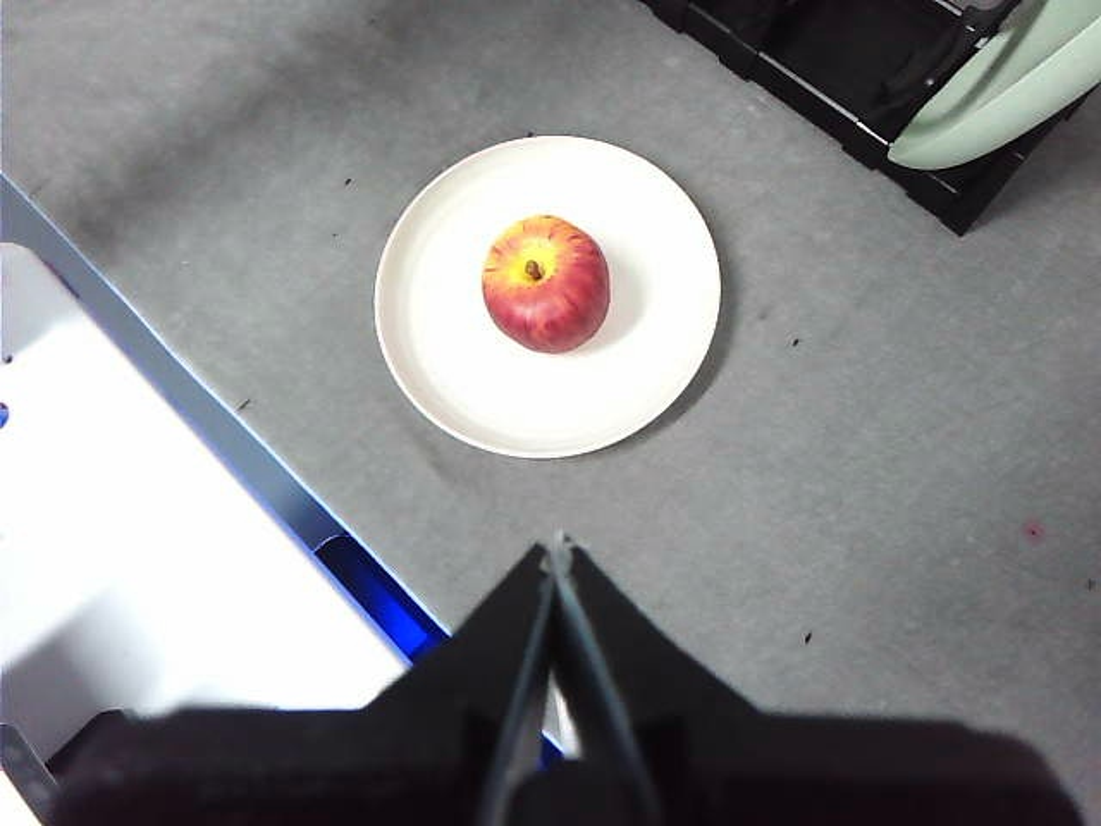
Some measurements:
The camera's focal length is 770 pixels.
Operator: Could a parallel gripper set to 10 cm close around the cream yellow plate at column 449, row 345?
Robot: No
Operator: How far should the jaws open to grab the red apple at column 546, row 284?
Robot: ~6.8 cm
Operator: Of the pale green plate at column 998, row 88 and the black plate rack at column 826, row 71, which is a longer way from the camera?
Robot: The black plate rack
Operator: Camera-to-red apple at column 546, row 284 range?
Robot: ~40.6 cm
Operator: Guess how far the cream yellow plate at column 449, row 345 is from the lens.
Robot: ~46.2 cm
